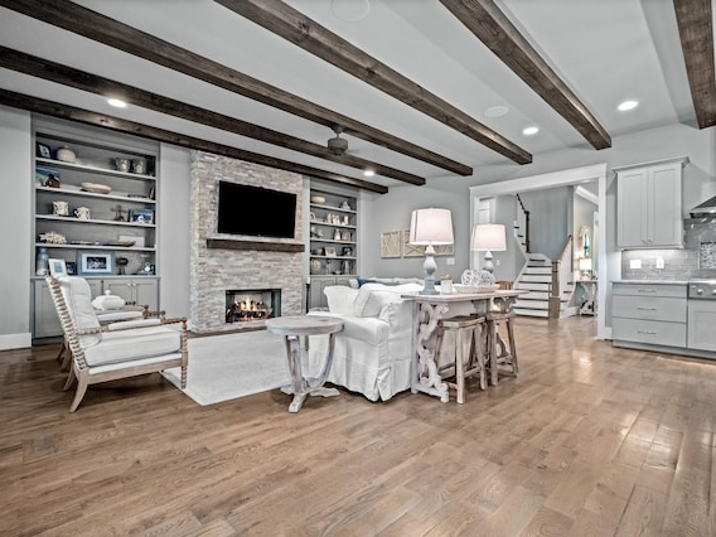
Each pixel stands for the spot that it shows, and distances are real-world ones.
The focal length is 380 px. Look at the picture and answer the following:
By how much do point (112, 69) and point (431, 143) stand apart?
13.0 ft

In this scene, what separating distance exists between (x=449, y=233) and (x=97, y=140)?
503cm

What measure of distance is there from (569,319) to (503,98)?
530 cm

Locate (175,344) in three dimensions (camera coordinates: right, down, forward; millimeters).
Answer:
(-1471, 618, 3097)

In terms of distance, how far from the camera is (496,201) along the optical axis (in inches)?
347

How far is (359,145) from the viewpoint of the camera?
5.89m

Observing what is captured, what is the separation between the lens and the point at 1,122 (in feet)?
14.7

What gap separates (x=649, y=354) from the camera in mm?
4347

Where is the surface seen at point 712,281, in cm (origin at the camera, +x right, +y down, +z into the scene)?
(383, 14, 396)

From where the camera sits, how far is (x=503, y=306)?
3740 millimetres

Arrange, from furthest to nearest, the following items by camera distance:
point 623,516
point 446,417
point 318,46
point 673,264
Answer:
point 673,264, point 318,46, point 446,417, point 623,516

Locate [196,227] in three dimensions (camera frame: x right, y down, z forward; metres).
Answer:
(-2.47, -0.63, 5.85)

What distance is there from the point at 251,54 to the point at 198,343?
345cm

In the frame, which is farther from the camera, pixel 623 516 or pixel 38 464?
pixel 38 464

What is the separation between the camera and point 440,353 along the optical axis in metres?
3.13

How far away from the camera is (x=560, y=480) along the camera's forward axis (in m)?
1.74

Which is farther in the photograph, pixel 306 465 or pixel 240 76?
pixel 240 76

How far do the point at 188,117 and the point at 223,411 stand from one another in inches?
138

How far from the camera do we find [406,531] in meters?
1.42

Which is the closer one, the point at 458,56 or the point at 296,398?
the point at 296,398

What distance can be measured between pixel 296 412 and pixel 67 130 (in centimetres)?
499

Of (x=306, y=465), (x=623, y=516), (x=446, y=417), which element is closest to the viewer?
(x=623, y=516)

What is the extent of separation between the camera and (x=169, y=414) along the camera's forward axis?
2601 millimetres
